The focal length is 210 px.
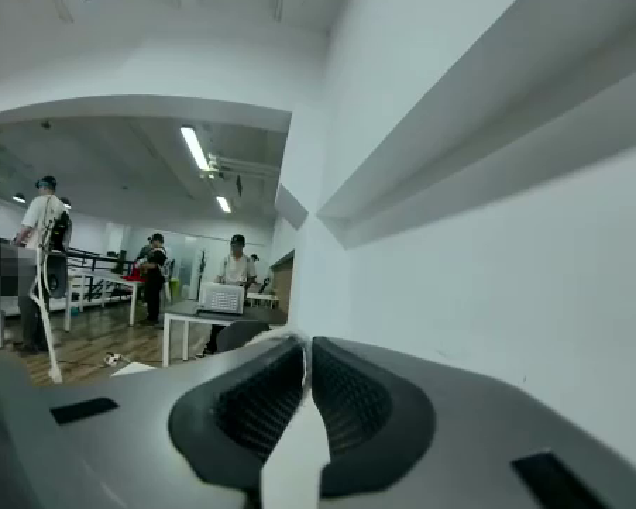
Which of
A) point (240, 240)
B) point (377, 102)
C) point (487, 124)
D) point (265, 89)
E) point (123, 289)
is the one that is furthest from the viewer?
point (123, 289)

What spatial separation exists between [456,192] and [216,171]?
389.2 cm

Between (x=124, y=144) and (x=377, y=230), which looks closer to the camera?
(x=377, y=230)

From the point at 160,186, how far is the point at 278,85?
6.302 meters

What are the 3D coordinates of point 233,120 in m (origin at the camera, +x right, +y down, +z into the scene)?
(-0.589, -0.930, 1.240)

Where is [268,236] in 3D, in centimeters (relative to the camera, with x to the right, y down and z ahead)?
(-147.7, -53.6, 621.8)

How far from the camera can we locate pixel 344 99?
73.8cm

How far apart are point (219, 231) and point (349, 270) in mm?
5801

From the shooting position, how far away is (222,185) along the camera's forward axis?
4273 mm

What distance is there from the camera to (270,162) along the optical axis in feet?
12.033

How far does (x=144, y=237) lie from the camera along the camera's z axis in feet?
17.443

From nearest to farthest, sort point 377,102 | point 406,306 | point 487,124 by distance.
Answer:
point 487,124, point 377,102, point 406,306

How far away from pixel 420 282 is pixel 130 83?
6.559 ft

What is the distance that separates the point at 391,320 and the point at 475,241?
1.130 feet

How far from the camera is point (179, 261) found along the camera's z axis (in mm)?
5607

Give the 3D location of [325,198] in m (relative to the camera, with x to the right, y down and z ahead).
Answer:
(0.031, -0.238, 0.877)

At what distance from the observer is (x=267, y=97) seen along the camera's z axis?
111.8 centimetres

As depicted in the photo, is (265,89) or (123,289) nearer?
(265,89)

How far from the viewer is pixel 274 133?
2.808m

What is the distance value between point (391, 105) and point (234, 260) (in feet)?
10.372

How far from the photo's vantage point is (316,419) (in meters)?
0.584

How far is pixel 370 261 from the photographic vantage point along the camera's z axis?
0.792m

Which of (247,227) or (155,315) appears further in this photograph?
(247,227)
